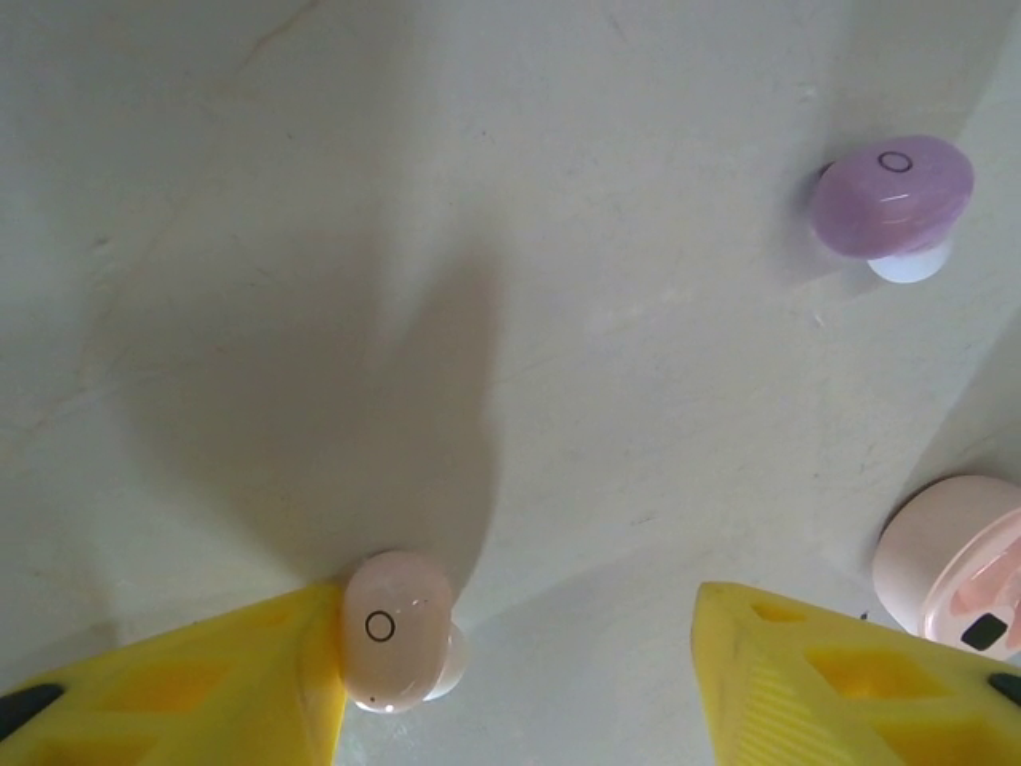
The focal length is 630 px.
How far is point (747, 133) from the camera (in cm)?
8.4
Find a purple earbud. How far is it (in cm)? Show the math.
Pixel: (887, 203)
Opposite edges: (822, 175), (952, 223)
Size in the image = √((952 - 822)² + (223 - 175)²) = 139 px
Physical size ≈ 1.9 cm
Distance from the camera = focal length × physical size / size in the image = 630 × 1.9 / 139 = 8.6 cm
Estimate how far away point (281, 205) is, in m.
0.068
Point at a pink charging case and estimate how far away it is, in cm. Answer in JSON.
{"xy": [948, 551], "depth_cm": 12.6}
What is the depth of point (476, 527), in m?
0.097
